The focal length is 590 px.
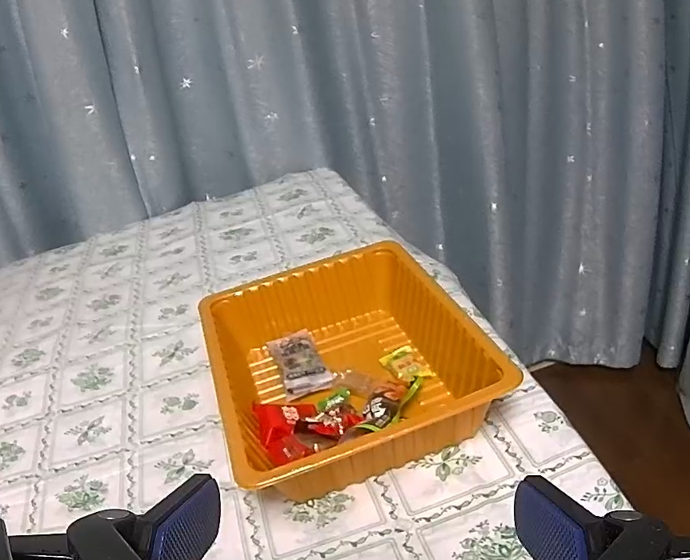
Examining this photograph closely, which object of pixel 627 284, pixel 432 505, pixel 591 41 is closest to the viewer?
pixel 432 505

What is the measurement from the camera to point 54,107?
0.894 m

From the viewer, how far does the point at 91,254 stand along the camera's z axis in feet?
3.053

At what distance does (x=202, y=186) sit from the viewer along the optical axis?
1.095m

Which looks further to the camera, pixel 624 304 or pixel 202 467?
pixel 624 304

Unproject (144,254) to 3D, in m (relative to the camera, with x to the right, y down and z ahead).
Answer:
(-0.304, -0.042, 0.880)

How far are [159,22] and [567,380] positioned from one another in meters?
1.338

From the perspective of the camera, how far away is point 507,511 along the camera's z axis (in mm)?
388

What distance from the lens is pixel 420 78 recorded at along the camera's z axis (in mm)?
1114

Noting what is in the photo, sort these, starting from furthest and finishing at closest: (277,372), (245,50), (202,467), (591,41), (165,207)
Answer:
(591,41) > (165,207) > (245,50) > (277,372) > (202,467)

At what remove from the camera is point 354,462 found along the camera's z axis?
413 mm

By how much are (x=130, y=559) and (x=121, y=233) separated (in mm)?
985

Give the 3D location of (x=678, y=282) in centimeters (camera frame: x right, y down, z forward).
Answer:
(84.5, -1.0, 136.4)

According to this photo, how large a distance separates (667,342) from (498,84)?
87.8 centimetres

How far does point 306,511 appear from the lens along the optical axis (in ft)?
1.385

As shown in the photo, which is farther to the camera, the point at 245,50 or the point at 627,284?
the point at 627,284

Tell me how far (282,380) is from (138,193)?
617mm

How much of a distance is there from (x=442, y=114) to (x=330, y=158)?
24.1cm

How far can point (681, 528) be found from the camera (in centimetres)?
110.5

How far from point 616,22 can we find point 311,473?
1.181 metres

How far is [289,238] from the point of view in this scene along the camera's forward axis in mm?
829

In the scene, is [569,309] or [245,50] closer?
[245,50]

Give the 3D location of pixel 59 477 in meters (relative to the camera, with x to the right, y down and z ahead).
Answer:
(-0.269, 0.177, 0.494)
